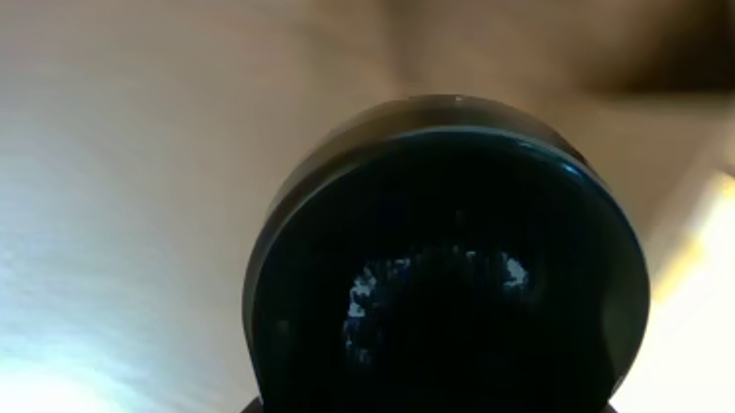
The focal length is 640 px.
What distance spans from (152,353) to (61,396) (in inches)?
1.30

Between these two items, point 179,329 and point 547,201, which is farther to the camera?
point 179,329

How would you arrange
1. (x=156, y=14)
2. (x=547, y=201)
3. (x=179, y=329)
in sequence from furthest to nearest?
1. (x=179, y=329)
2. (x=156, y=14)
3. (x=547, y=201)

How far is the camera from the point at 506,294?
0.075 metres

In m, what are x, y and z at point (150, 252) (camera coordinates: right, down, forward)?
(-0.077, 0.016, 0.233)

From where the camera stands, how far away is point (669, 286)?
174mm

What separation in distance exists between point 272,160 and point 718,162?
0.494 ft

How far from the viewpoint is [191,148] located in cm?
23.1

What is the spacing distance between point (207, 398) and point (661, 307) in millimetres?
167

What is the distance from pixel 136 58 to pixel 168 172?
4.0 cm

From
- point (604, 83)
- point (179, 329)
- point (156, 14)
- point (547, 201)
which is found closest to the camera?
point (547, 201)

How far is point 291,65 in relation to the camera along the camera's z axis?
9.26 inches

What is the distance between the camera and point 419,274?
0.075 m

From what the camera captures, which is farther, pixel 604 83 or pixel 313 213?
pixel 604 83

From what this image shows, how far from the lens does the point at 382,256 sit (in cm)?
7.4

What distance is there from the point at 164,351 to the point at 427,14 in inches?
6.33

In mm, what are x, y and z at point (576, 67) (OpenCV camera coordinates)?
(90, -59, 268)

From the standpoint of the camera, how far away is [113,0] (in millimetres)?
216

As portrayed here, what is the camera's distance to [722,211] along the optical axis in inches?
6.98

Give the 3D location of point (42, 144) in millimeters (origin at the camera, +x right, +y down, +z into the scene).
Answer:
(-107, -20, 218)

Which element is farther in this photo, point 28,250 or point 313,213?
point 28,250

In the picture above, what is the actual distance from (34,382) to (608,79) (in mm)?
254

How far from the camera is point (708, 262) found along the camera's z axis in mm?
178
